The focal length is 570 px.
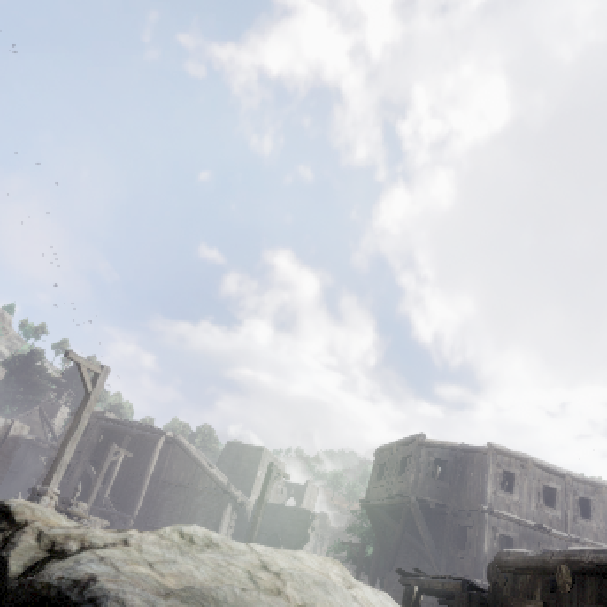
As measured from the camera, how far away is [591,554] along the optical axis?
9.80 meters

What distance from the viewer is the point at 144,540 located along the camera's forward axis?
19.9ft

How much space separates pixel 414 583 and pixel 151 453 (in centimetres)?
3144

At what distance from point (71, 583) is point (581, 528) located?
27.3 m

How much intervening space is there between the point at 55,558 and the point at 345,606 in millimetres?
3256

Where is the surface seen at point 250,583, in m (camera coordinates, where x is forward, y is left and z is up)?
(6.27, 0.52, -2.90)

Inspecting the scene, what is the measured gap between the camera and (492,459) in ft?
84.9

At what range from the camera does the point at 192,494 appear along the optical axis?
40.4 metres

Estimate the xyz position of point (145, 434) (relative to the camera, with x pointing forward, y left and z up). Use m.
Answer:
(40.48, 10.52, -8.67)

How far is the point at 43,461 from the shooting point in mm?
51857

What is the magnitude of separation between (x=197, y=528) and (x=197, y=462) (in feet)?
118

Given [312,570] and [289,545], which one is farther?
[289,545]

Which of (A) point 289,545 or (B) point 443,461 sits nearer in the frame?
(B) point 443,461

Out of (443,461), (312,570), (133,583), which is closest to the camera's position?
(133,583)

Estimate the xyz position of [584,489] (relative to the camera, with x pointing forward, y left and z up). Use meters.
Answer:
(27.02, -13.69, -8.83)

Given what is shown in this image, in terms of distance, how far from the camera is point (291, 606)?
6.02 m

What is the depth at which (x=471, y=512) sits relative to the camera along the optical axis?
25.4m

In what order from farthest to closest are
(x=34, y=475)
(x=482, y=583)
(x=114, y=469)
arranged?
(x=34, y=475) → (x=114, y=469) → (x=482, y=583)

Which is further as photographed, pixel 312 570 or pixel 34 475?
pixel 34 475

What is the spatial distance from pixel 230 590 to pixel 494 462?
75.2ft

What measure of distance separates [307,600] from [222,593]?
55.1 inches

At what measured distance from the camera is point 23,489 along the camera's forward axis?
2135 inches

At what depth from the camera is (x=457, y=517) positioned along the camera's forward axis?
26.2 m
